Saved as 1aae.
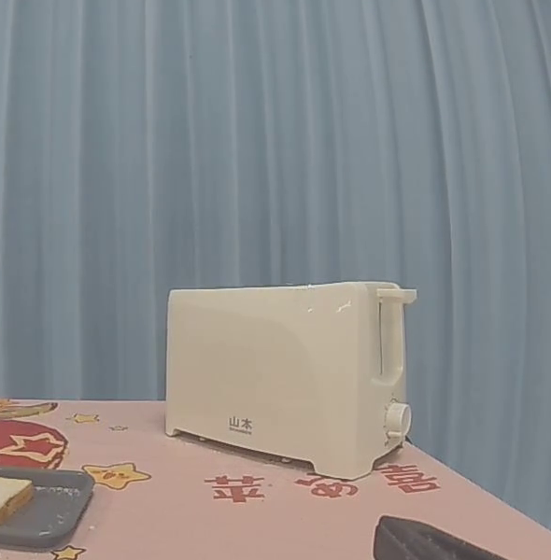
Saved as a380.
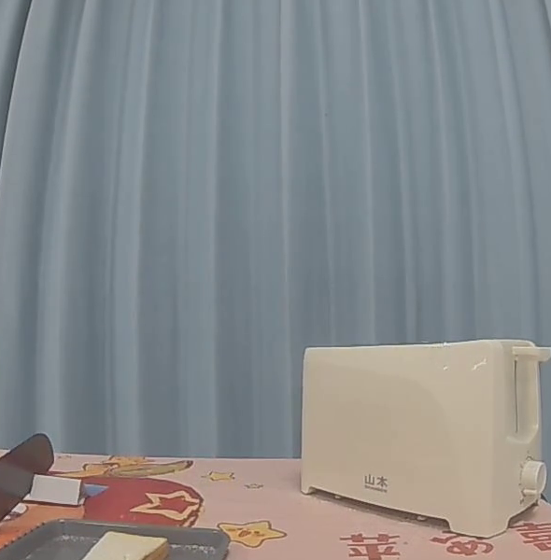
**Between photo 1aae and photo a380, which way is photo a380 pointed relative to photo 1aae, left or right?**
Left

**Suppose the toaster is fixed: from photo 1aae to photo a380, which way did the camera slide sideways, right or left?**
Left

